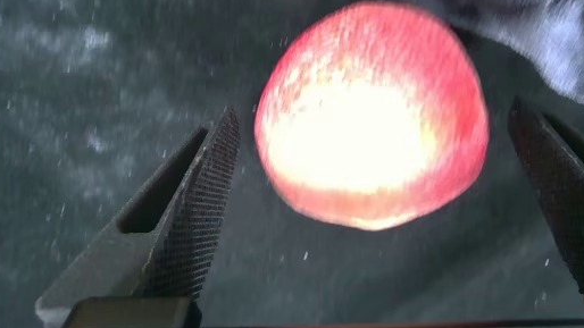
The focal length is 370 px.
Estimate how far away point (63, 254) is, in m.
0.139
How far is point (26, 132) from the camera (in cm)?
12.2
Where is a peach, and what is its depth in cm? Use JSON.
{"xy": [372, 112], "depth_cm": 8.1}
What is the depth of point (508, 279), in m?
0.197
